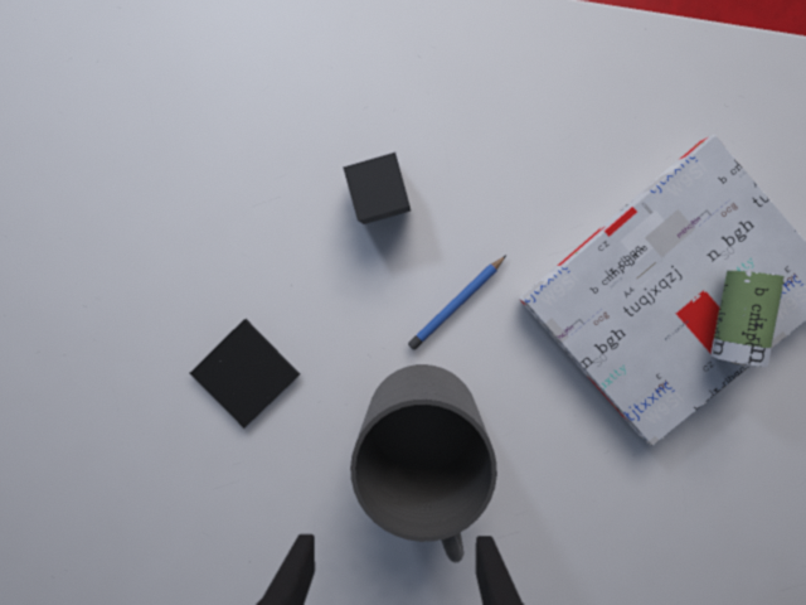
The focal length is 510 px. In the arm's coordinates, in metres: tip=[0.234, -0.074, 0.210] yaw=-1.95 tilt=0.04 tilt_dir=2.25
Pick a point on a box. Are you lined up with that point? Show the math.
Box: pixel (669, 288)
Where the gripper would land: (411, 358)
Gap right in the picture ≈ 0.184 m
Gap up in the picture ≈ 0.057 m
Picture right, in the arm's axes = (cos(yaw), sin(yaw)) = (cos(-1.95), sin(-1.95)) = (-0.370, -0.929)
Picture up, in the arm's axes = (-sin(yaw), cos(yaw)) = (0.929, -0.370)
Move = gap right · picture right + gap up · picture up = 0.184 · (-0.370, -0.929) + 0.057 · (0.929, -0.370) = (-0.015, -0.192) m
New position = tip + move = (0.234, -0.074) + (-0.015, -0.192) = (0.219, -0.266) m
Length of the move = √((-0.015)² + (-0.192)²) = 0.193 m
Lined up (within 0.02 m)? 0.193 ≥ 0.02, so no
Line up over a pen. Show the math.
Pen: pixel (455, 304)
Where the gripper would land: (411, 358)
Gap right in the picture ≈ 0.032 m
Gap up in the picture ≈ 0.043 m
Picture right, in the arm's axes = (cos(yaw), sin(yaw)) = (cos(-1.95), sin(-1.95)) = (-0.370, -0.929)
Picture up, in the arm's axes = (-sin(yaw), cos(yaw)) = (0.929, -0.370)
Move = gap right · picture right + gap up · picture up = 0.032 · (-0.370, -0.929) + 0.043 · (0.929, -0.370) = (0.028, -0.046) m
New position = tip + move = (0.234, -0.074) + (0.028, -0.046) = (0.262, -0.120) m
Length of the move = √(0.028² + (-0.046)²) = 0.054 m
Lined up to begin with (within 0.02 m)? 0.054 ≥ 0.02, so no
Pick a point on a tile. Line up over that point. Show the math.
Tile: pixel (244, 373)
Where the gripper would land: (411, 358)
Gap right in the picture ≈ -0.129 m
Gap up in the picture ≈ -0.012 m
Picture right, in the arm's axes = (cos(yaw), sin(yaw)) = (cos(-1.95), sin(-1.95)) = (-0.370, -0.929)
Picture up, in the arm's axes = (-sin(yaw), cos(yaw)) = (0.929, -0.370)
Move = gap right · picture right + gap up · picture up = -0.129 · (-0.370, -0.929) + (-0.012) · (0.929, -0.370) = (0.037, 0.124) m
New position = tip + move = (0.234, -0.074) + (0.037, 0.124) = (0.271, 0.050) m
Length of the move = √(0.037² + 0.124²) = 0.129 m
Lined up to begin with (within 0.02 m)? 0.129 ≥ 0.02, so no
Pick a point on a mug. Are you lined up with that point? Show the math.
Mug: pixel (423, 458)
Where the gripper would land: (411, 358)
Gap right in the picture ≈ 0.010 m
Gap up in the picture ≈ -0.078 m
Picture right, in the arm's axes = (cos(yaw), sin(yaw)) = (cos(-1.95), sin(-1.95)) = (-0.370, -0.929)
Picture up, in the arm's axes = (-sin(yaw), cos(yaw)) = (0.929, -0.370)
Move = gap right · picture right + gap up · picture up = 0.010 · (-0.370, -0.929) + (-0.078) · (0.929, -0.370) = (-0.076, 0.020) m
New position = tip + move = (0.234, -0.074) + (-0.076, 0.020) = (0.158, -0.054) m
Length of the move = √((-0.076)² + 0.020²) = 0.079 m
Lined up (within 0.02 m)? 0.079 ≥ 0.02, so no
